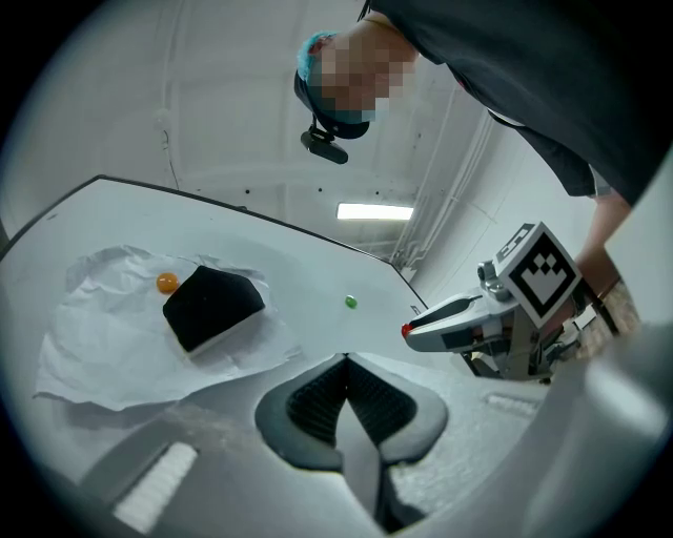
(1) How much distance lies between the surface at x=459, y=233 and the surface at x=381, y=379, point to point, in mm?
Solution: Approx. 3658 mm
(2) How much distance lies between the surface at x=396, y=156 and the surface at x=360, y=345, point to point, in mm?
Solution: Approx. 3185 mm
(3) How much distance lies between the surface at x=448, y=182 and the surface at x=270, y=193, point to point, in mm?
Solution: Approx. 3171 mm
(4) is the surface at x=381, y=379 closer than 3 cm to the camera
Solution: Nope
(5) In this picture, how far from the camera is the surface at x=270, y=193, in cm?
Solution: Approx. 211.0 cm
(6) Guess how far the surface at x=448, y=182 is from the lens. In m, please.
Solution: Approx. 2.445 m
